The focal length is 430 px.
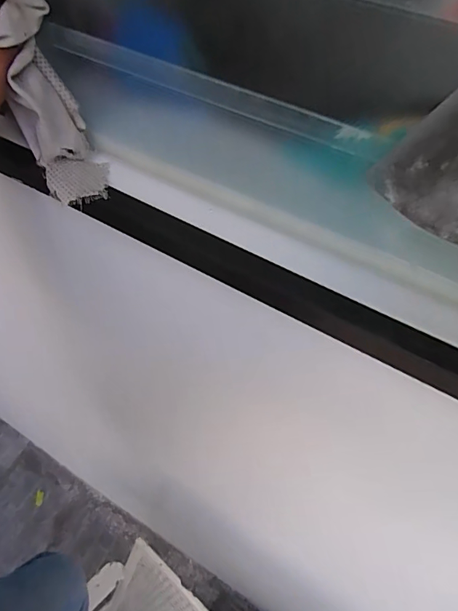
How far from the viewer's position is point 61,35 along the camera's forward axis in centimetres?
35.8

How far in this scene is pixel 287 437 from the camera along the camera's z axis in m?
1.14

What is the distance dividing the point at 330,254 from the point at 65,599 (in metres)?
0.58

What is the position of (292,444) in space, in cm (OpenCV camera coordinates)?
(14.6, 35.5, 115.0)

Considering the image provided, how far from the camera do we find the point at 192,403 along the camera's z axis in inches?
45.54

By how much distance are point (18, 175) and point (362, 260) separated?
343 millimetres

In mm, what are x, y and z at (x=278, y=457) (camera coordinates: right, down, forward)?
(114, 397, 1170)

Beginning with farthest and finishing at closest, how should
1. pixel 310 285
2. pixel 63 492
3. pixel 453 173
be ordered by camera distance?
pixel 63 492, pixel 310 285, pixel 453 173

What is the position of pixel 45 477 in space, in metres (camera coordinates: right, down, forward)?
(-0.692, 0.644, 1.517)

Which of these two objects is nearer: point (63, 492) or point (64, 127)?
point (64, 127)

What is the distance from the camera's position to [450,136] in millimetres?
285

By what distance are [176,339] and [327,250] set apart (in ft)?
2.31

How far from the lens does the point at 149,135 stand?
0.46 metres

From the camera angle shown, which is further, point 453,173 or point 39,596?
point 39,596

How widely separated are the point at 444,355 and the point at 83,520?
1.51m

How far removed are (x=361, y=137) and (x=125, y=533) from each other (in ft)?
5.01

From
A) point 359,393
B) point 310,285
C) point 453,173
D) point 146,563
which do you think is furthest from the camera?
point 359,393

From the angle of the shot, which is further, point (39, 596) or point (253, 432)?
point (253, 432)

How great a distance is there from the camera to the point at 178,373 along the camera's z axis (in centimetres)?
111.2

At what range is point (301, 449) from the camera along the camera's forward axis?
114.5 cm

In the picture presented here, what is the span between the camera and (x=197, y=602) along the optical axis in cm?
84.6

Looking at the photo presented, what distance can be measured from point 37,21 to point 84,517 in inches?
61.75

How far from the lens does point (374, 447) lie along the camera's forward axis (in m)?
1.08
